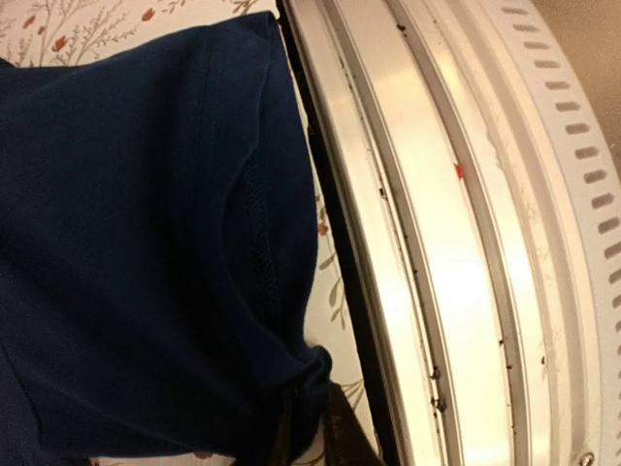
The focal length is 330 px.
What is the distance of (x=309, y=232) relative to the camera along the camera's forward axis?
3.94 inches

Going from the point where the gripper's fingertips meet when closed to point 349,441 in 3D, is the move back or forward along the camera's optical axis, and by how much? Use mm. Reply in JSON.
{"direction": "back", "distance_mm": 31}

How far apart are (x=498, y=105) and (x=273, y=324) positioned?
116 millimetres

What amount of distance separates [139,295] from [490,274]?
0.115 meters

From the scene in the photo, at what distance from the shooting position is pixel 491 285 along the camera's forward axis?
0.101 meters

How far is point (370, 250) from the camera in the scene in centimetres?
10.3

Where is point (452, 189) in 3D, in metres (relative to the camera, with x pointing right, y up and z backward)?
(0.050, 0.013, -0.106)

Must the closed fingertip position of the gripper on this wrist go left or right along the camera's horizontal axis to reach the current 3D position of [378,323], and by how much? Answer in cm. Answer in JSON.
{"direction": "right", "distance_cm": 2.2}

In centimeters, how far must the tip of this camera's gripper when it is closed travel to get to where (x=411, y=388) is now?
3.4

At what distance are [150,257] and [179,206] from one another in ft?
0.061

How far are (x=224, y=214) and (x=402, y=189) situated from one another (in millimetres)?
58

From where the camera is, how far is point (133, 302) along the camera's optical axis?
0.299 ft

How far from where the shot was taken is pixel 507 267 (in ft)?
0.330

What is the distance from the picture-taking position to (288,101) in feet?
0.351

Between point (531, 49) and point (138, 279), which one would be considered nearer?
point (138, 279)

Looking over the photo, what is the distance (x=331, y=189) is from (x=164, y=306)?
65mm

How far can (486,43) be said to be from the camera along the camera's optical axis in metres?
0.115

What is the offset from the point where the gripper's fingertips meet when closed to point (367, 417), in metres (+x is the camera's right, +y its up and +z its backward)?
(0.019, -0.010, -0.001)

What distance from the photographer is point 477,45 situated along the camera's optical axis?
11.5cm

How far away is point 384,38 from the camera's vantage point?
0.117 metres

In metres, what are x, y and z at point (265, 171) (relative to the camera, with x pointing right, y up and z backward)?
(-0.013, 0.018, -0.102)

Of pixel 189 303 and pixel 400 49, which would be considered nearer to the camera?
pixel 189 303

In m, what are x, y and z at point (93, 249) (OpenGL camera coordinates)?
(-0.070, -0.007, -0.093)

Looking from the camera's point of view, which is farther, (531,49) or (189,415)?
(531,49)

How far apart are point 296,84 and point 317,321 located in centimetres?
8.4
